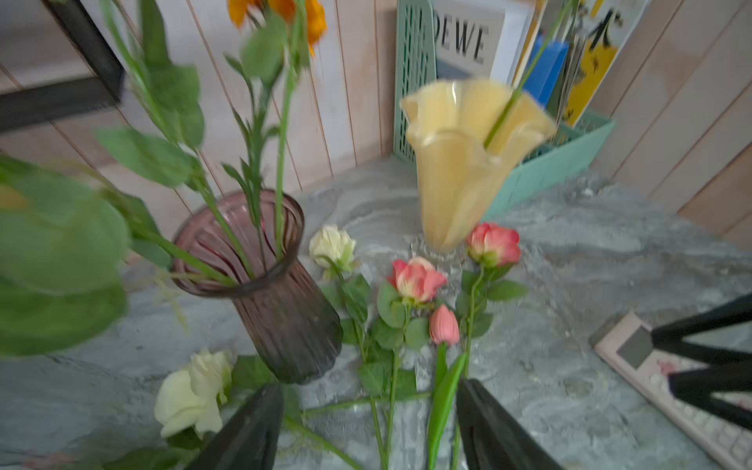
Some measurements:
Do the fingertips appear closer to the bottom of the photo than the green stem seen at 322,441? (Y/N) N.
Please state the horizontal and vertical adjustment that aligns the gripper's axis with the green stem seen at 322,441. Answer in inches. To center the green stem seen at 322,441 on the tool axis, the gripper moves 2.0 in left and 8.7 in down.
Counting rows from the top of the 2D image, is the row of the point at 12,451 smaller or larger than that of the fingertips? The row number is larger for the point at 12,451.
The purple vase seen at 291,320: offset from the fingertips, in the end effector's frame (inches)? The fingertips will meet the purple vase seen at 291,320 after a gripper-frame move of 2.8 in left, 3.2 in down and 4.8 in forward.
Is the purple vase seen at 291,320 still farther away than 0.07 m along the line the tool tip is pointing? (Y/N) Y
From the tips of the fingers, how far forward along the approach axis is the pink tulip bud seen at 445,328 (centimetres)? Around 18.1 cm forward.
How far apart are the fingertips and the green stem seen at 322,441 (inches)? 9.8 in from the fingertips.
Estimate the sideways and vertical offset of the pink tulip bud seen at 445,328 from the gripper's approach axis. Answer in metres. It's 0.093 m right and 0.149 m down in the gripper's frame.
